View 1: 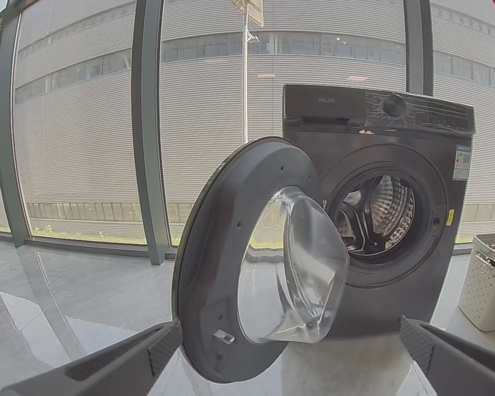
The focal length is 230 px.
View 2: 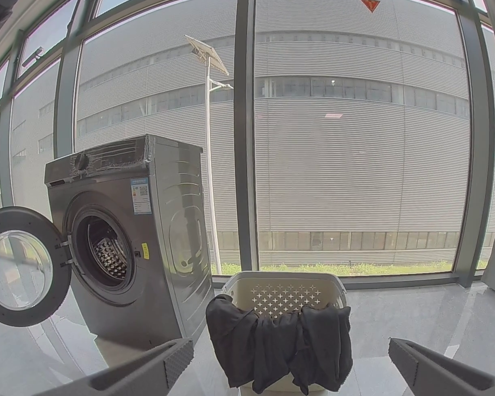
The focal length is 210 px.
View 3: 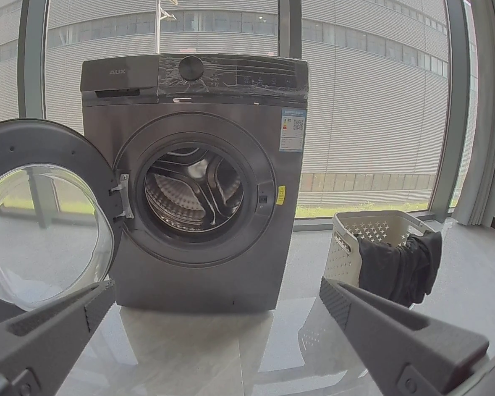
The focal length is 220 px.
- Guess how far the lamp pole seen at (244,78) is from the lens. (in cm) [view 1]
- About 117.1 centimeters.
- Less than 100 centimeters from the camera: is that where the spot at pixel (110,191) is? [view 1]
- No.
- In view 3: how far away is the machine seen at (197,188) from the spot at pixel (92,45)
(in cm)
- About 109.9 centimeters.
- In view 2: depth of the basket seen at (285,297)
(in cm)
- About 70.9 centimeters.
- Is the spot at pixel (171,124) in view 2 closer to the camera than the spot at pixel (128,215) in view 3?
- No.
